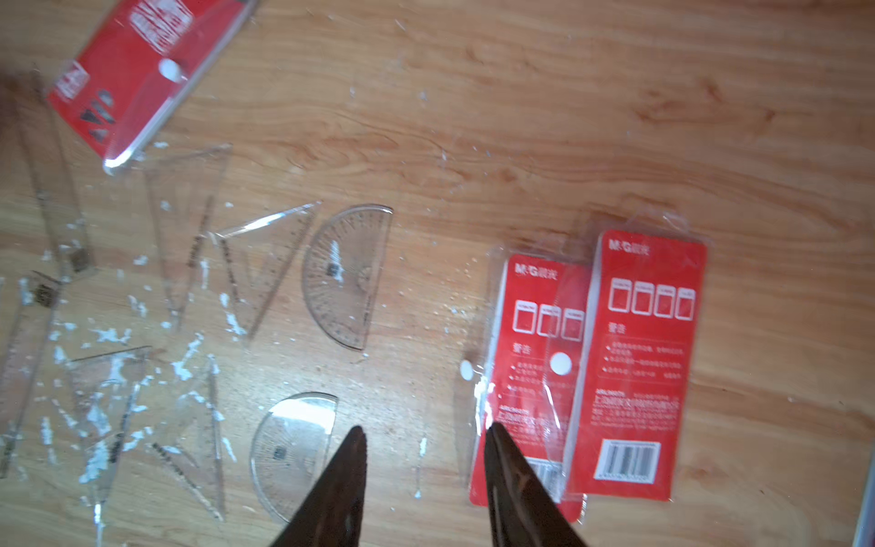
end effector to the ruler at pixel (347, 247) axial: 14.3 centimeters
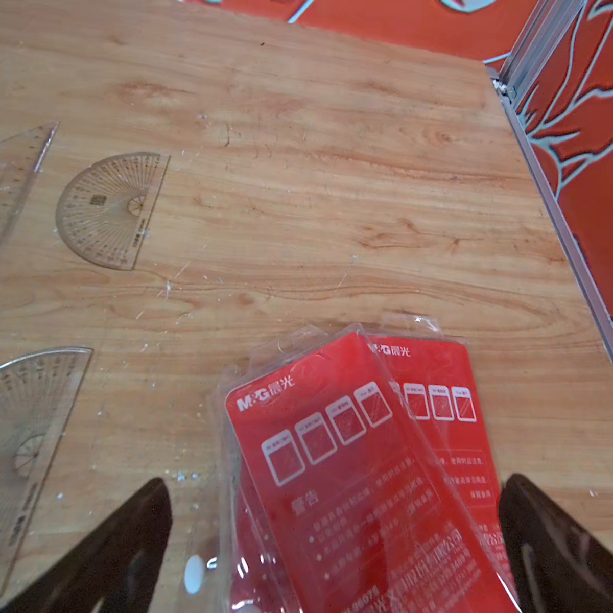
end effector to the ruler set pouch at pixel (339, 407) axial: 7.2 centimeters
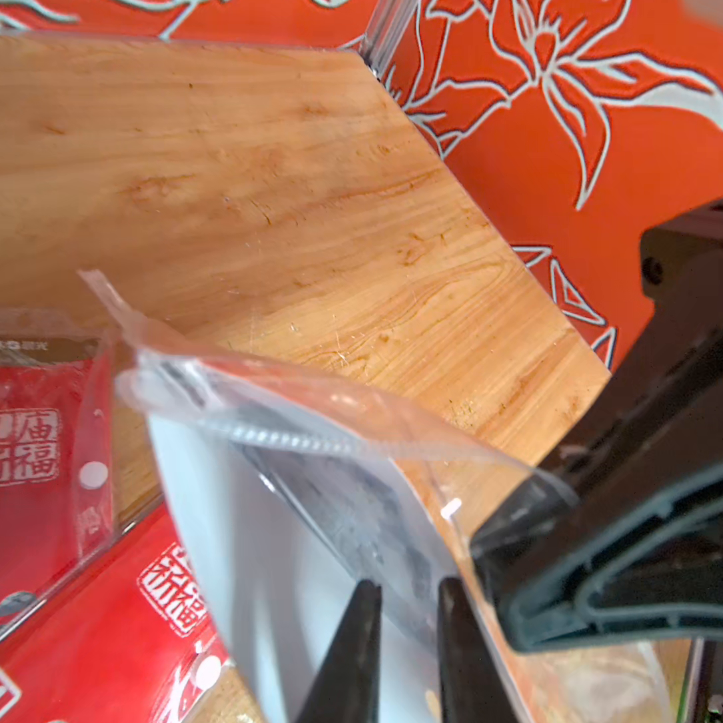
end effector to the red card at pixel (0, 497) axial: 9.5 centimeters
